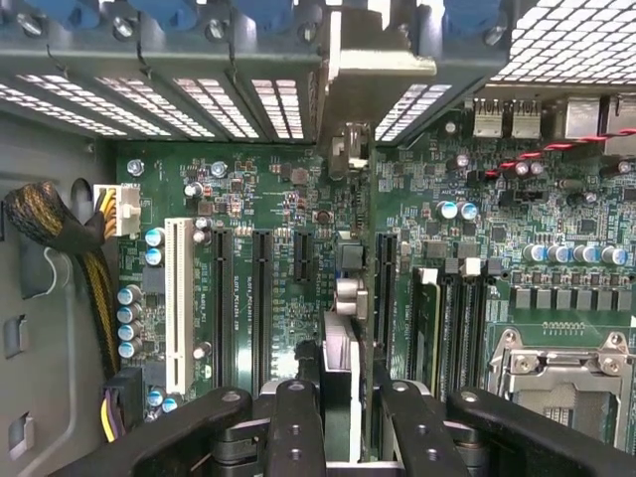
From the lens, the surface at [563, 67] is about 140 millimeters away.
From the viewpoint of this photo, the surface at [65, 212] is 137 millimeters away.
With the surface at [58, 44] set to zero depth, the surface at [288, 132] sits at 83 millimeters.
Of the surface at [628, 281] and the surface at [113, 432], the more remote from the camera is the surface at [628, 281].
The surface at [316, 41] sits 86 millimeters from the camera.
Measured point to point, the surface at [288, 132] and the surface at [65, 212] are 91 millimeters apart.
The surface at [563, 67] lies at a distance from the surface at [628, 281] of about 124 millimeters.
